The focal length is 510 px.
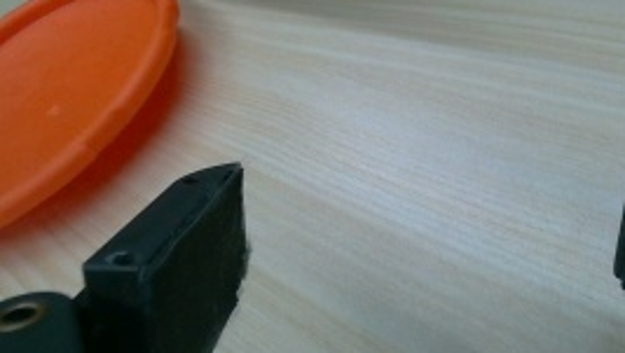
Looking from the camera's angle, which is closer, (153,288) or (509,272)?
(153,288)

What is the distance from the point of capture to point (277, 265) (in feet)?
0.515

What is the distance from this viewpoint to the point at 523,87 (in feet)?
0.505

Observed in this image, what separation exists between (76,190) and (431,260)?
14.9 centimetres

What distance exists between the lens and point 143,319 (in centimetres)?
6.7

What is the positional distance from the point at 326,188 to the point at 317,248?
0.021 metres

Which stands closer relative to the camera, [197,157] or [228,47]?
[197,157]

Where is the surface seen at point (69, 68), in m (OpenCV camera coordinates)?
(-0.114, -0.051, 0.256)

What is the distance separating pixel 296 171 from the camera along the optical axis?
17.4cm

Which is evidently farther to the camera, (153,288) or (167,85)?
(167,85)

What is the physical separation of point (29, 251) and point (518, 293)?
0.177m

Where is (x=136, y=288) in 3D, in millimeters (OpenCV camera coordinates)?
(-21, 13, 65)

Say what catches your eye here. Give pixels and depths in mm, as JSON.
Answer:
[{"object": "plate", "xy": [15, 120], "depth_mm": 250}]

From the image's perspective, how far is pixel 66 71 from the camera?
255 mm

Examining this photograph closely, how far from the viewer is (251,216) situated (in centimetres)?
17.2

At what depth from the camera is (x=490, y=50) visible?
0.168 metres

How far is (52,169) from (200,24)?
102 mm

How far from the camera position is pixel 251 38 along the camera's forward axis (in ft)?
0.739
